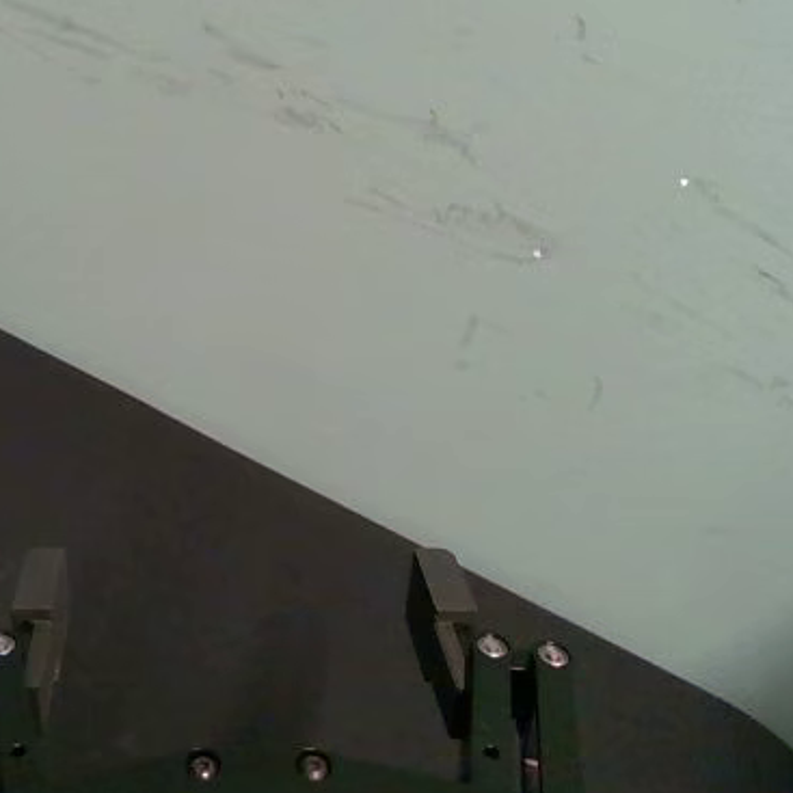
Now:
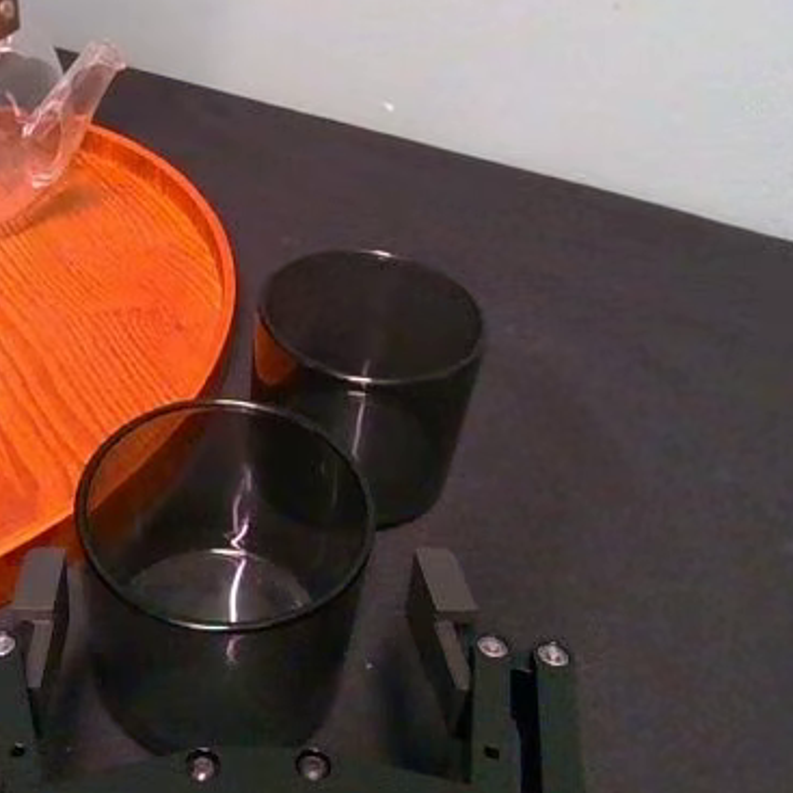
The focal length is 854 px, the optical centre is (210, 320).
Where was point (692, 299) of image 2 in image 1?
[176, 532]
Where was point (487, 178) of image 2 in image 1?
[29, 369]
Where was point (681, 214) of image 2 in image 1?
[200, 436]
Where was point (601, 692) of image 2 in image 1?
out of view
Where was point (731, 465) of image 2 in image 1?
[142, 733]
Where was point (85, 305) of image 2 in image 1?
out of view
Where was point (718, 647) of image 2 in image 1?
out of view
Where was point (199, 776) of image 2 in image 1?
on the gripper
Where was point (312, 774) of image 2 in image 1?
on the gripper
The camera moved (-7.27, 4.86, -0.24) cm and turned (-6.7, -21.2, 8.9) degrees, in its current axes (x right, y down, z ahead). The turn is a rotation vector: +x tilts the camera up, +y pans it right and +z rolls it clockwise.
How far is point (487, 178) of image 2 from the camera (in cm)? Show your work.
Match in image 1: (29, 369)
Lens distortion: small
Without the rotation = (29, 369) rotated by (6.7, 21.2, -8.9) degrees = (350, 271)
Parallax in x = 350 - 487 = -137 px
Pixels from centre = 350 - 210 = 140 px
Depth = (focal length * move right - pixels from centre * move ahead) / parallax = (854 * (-7.27) - 140 * (-0.24)) / (-137) = (-6208.58 - (-33.6)) / (-137) = -6174.98 / (-137) = 45.1 cm
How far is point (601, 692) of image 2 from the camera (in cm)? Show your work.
Match in image 1: out of view, so can't triangulate
Depth by eye: about 21.5 cm
